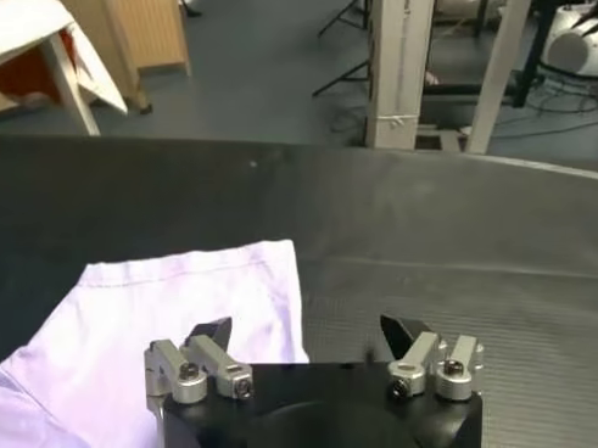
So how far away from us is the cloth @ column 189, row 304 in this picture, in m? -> 0.262
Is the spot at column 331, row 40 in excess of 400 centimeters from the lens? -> No.
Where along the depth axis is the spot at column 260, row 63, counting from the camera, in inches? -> 101.9
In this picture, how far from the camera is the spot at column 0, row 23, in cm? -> 80.5
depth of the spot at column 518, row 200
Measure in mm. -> 319
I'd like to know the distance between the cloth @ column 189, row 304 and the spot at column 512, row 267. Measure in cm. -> 21.8
